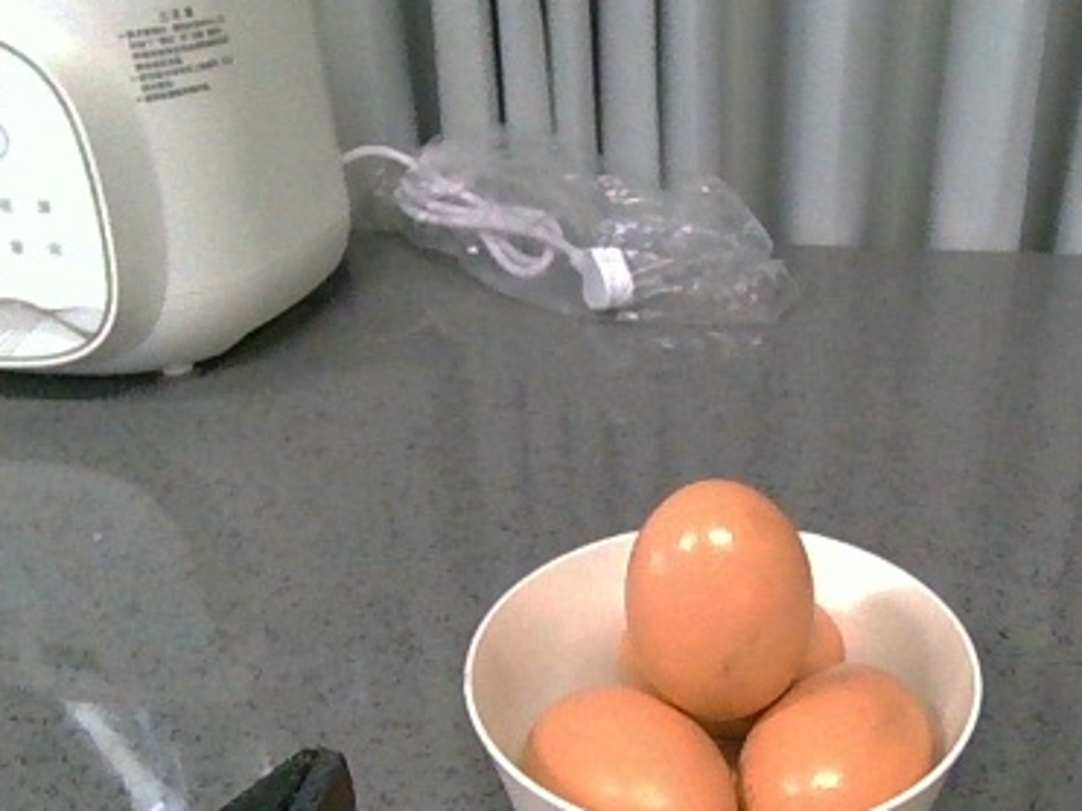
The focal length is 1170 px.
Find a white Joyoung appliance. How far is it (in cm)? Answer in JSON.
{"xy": [56, 147], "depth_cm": 43.0}
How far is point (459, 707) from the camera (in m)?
0.329
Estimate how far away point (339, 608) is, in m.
0.371
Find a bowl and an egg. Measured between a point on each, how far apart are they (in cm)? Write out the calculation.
Bowl: at (543, 643), depth ≈ 29.6 cm
Egg: at (847, 739), depth ≈ 25.0 cm
Offset in the image plane ≈ 7.4 cm
Depth offset = 29.6 - 25.0 = 4.6 cm
Straight-line distance = √(offset in the image plane² + depth offset²) = √(7.4² + 4.6²) = 8.7 cm
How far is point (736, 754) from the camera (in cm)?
27.6
